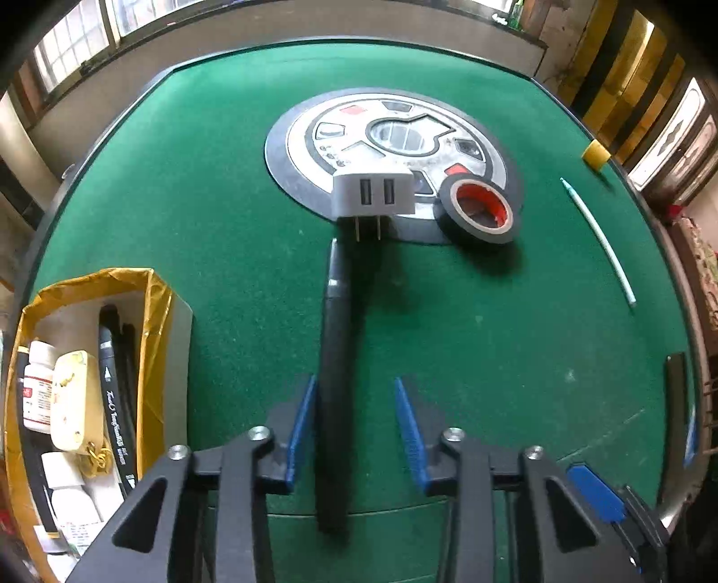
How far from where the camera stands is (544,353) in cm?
14.1

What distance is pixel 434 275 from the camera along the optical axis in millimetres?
156

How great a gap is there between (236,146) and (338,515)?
0.895 ft

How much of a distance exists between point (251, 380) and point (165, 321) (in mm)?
52

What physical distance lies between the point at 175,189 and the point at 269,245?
114mm

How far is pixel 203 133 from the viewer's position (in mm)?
206

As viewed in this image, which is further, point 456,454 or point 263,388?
point 263,388

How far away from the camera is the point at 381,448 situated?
4.72 inches

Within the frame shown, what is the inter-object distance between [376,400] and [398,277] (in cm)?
6.9

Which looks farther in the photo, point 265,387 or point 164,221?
point 164,221

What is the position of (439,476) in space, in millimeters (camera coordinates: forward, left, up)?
(64, -23, -46)

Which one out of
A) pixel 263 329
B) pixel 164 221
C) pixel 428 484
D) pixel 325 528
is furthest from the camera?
pixel 164 221

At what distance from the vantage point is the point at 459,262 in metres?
0.160

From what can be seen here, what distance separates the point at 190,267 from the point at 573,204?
0.340 metres

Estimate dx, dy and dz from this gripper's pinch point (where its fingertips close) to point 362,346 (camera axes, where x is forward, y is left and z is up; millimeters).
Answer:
(8, -4, 16)

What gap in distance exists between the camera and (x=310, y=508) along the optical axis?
0.106m

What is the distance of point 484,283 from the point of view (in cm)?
15.6

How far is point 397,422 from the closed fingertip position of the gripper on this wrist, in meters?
0.030

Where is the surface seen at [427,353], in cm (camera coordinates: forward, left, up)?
(13.8, -3.8, -2.3)

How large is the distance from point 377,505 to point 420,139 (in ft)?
0.884

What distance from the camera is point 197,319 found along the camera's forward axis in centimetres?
13.8

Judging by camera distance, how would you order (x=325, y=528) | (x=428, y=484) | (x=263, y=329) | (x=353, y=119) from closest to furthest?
(x=428, y=484)
(x=325, y=528)
(x=263, y=329)
(x=353, y=119)

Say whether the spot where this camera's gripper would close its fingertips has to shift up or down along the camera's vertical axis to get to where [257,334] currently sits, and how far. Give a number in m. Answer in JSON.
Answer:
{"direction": "up", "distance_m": 0.021}

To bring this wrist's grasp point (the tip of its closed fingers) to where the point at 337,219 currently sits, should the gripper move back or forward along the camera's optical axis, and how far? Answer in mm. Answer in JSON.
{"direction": "forward", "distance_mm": 36}

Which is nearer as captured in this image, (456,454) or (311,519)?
(456,454)

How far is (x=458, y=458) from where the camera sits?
67 mm

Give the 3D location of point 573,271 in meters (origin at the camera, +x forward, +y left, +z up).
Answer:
(0.167, -0.174, 0.029)
